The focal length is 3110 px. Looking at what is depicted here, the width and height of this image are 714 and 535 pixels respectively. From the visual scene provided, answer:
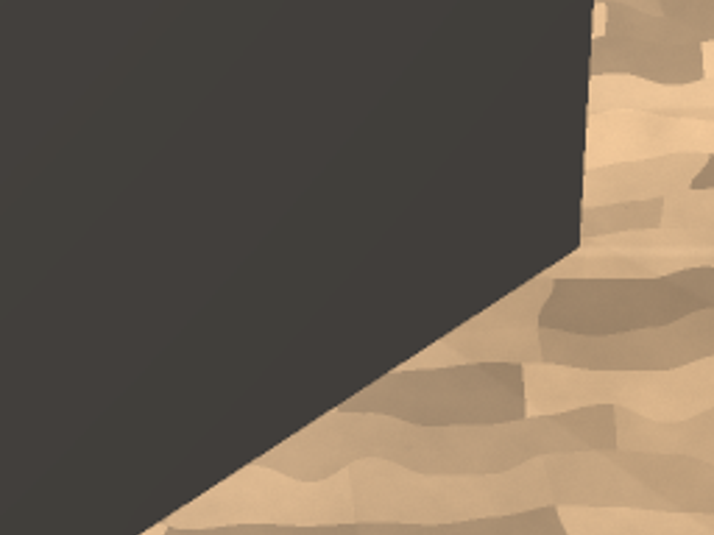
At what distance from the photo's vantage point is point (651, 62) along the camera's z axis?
1.114m

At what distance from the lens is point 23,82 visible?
65.7 cm

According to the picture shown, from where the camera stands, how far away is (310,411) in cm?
81.1

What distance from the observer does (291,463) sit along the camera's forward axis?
990 millimetres

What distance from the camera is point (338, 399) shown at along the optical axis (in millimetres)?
817

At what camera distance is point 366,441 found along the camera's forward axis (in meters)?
0.996
